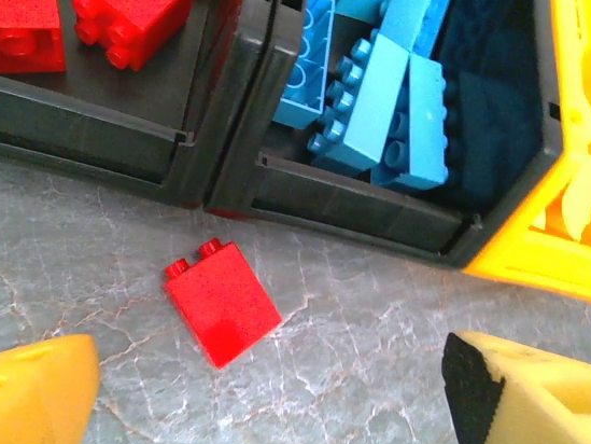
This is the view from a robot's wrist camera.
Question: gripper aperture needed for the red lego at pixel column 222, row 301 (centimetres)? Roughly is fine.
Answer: 3 centimetres

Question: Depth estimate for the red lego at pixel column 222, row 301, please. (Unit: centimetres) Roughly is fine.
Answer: 16 centimetres

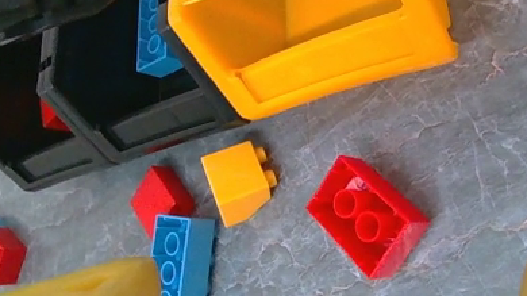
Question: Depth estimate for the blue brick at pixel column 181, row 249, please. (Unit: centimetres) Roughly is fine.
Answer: 30 centimetres

